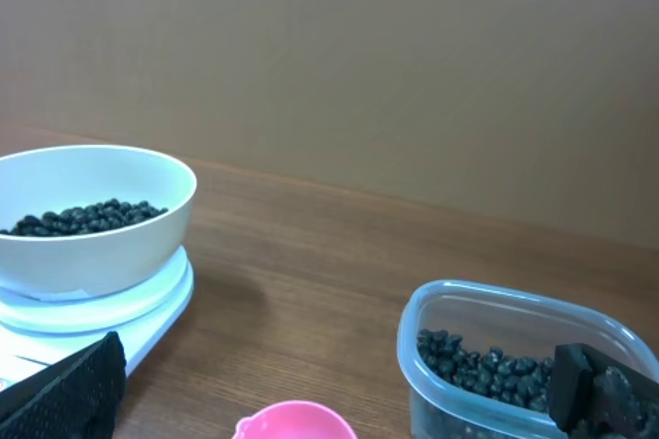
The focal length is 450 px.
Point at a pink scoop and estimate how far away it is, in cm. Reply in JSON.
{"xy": [296, 424], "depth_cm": 25.3}
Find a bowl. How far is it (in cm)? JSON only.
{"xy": [73, 268], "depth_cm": 28.4}
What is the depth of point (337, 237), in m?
0.518
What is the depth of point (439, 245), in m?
0.529
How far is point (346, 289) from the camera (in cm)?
43.3
